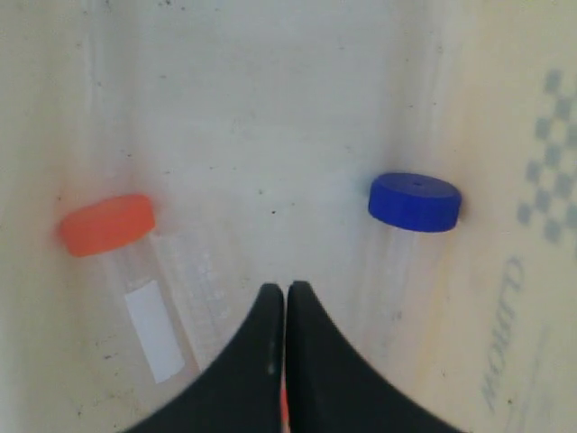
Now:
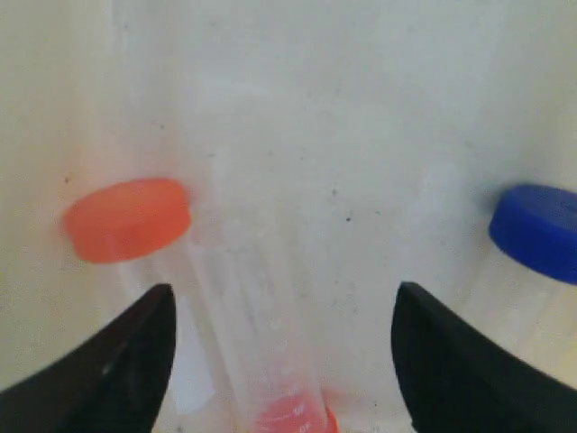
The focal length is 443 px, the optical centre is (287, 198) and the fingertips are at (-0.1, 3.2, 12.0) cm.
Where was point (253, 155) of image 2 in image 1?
[200, 170]
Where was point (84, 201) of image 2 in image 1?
[74, 212]
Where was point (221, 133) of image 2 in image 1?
[175, 156]
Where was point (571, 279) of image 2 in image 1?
[423, 228]
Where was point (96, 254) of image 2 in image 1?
[84, 250]
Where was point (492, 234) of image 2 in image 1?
[370, 209]
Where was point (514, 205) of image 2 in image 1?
[381, 186]
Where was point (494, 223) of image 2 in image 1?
[370, 201]
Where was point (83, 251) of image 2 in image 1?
[73, 248]
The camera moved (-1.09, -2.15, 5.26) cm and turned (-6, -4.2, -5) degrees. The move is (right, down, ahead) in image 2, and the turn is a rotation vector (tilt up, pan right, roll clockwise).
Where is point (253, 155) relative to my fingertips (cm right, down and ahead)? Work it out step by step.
Match in image 1: (200, 170)
Lens distortion: small
With the camera's turn undone = (200, 170) rotated by (6, 4.2, 5) degrees = (237, 117)
Parallax in y = 117 - 155 = -38 px
Pixels from centre = 117 - 198 = -81 px
Depth = (focal length * move down - pixels from centre * move ahead) / parallax = (443 * (-2.15) - (-81) * 5.26) / (-38) = (-952.45 - (-426.06)) / (-38) = -526.39 / (-38) = 13.9 cm
Right of the camera = (x - centre x) * depth / focal length = (253 - 287) * 13.9 / 443 = -1.1 cm
Down from the camera = (y - centre y) * depth / focal length = (155 - 198) * 13.9 / 443 = -1.3 cm
Offset = (right, down, depth) - fingertips = (-1.1, -1.3, 13.9) - (-0.1, 3.2, 12.0) = (-1.0, -4.5, 1.9) cm
Between the fingers? no
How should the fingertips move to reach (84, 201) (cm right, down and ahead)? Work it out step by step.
Match in image 1: (74, 212)
Lens distortion: small
With the camera's turn undone = (74, 212) rotated by (6, 4.2, 5) degrees = (113, 149)
Parallax in y = 149 - 201 = -52 px
Pixels from centre = 149 - 198 = -49 px
Depth = (focal length * move down - pixels from centre * move ahead) / parallax = (443 * (-2.15) - (-49) * 5.26) / (-52) = (-952.45 - (-257.74)) / (-52) = -694.71 / (-52) = 13.4 cm
Right of the camera = (x - centre x) * depth / focal length = (84 - 287) * 13.4 / 443 = -6.1 cm
Down from the camera = (y - centre y) * depth / focal length = (201 - 198) * 13.4 / 443 = 0.1 cm
Offset = (right, down, depth) - fingertips = (-6.1, 0.1, 13.4) - (-0.1, 3.2, 12.0) = (-6.0, -3.1, 1.4) cm
Between the fingers? no
